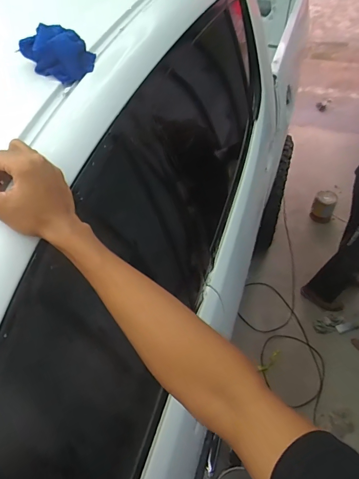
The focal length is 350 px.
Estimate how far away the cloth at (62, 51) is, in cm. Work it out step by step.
Opposite edges: (37, 27), (81, 79)
True size ≈ 11.1 cm
Size in the image = √((81 - 37)² + (79 - 27)²) = 68 px
Distance from the camera = focal length × true size / size in the image = 350 × 11.1 / 68 = 57.1 cm
